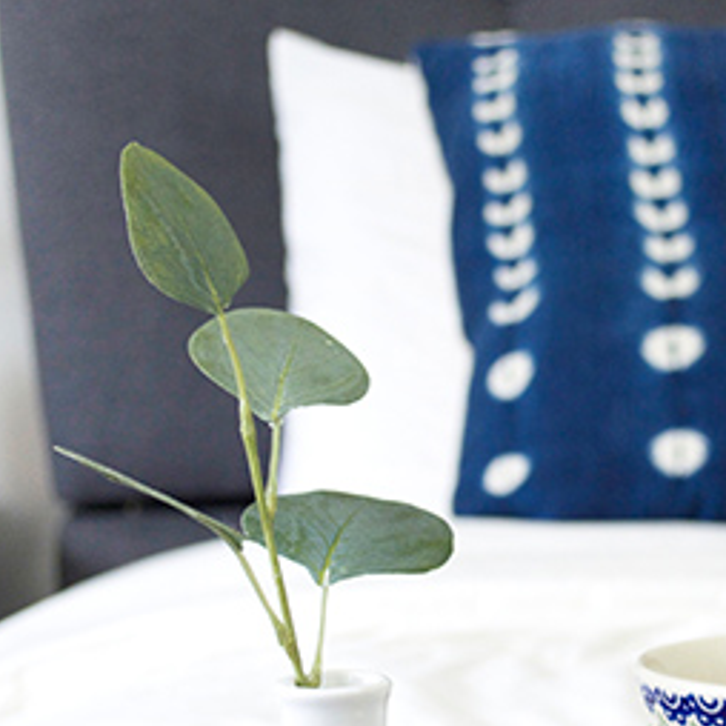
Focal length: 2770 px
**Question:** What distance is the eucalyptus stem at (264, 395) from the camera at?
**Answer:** About 842 mm.

